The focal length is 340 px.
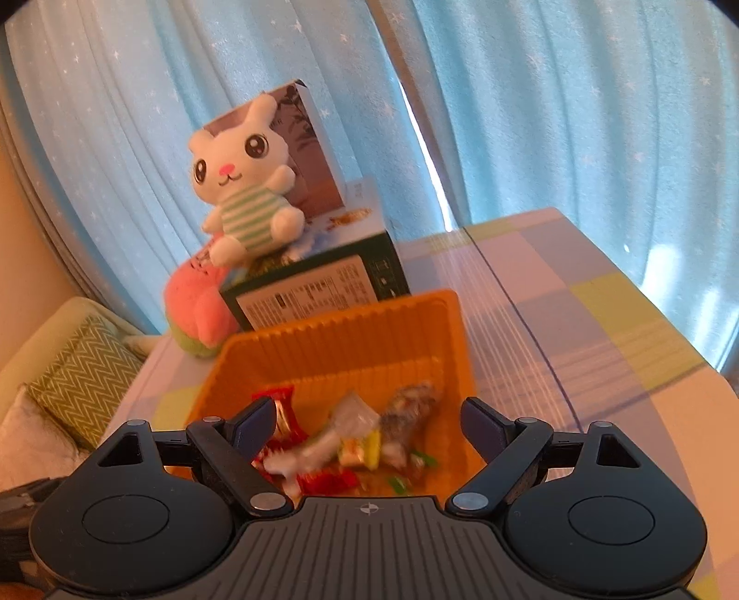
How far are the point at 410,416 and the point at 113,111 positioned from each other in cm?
98.7

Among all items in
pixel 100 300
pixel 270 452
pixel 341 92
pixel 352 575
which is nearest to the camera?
pixel 352 575

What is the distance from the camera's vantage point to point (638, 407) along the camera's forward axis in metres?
0.22

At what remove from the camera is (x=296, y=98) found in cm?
35.1

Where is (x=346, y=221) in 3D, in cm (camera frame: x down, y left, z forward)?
(-11.3, 2.4, 38.7)

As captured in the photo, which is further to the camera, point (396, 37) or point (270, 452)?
point (396, 37)

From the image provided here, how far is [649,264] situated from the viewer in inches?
21.61

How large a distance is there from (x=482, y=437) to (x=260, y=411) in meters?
0.08

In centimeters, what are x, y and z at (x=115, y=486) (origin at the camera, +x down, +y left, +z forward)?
(3.4, 5.1, 5.1)

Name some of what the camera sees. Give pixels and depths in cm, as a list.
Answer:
- tray (351,332): 35.5 cm

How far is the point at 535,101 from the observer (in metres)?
0.44

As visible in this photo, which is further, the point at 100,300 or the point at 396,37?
the point at 100,300

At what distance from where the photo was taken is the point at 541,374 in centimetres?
29.0

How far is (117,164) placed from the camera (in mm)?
722

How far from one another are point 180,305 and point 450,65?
22.80 inches

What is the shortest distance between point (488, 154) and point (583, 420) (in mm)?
499

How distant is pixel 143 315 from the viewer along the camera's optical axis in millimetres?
1192

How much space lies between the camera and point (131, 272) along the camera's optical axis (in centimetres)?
104.1
